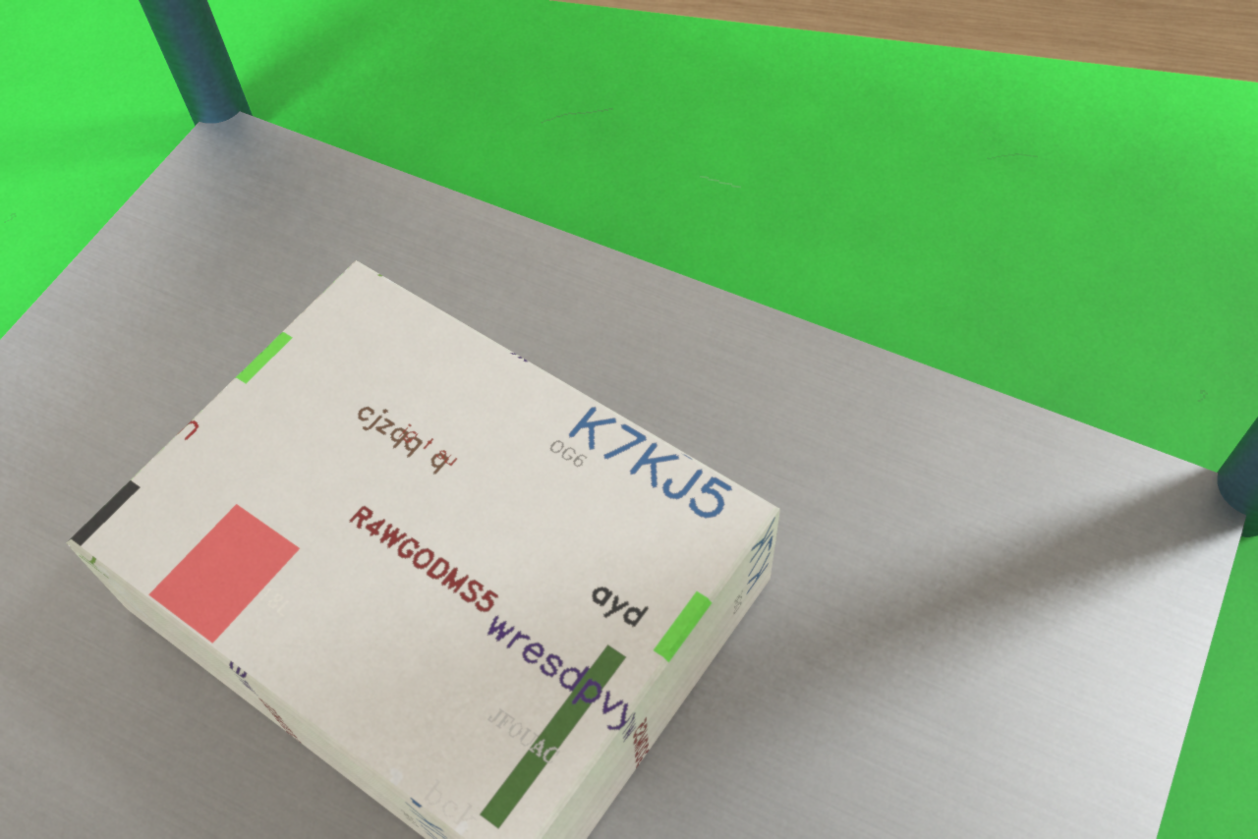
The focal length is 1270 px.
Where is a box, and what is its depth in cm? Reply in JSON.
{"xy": [436, 565], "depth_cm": 18.8}
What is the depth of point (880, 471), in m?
0.23
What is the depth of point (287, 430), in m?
0.20
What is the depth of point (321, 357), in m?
0.21
